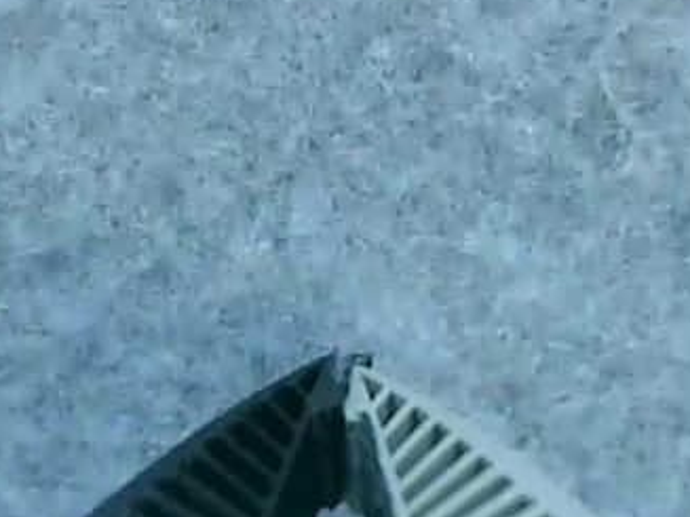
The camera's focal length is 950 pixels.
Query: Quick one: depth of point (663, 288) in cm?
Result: About 12.6 cm
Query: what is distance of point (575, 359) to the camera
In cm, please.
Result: About 12.7 cm
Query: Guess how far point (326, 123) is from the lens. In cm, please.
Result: About 13.3 cm
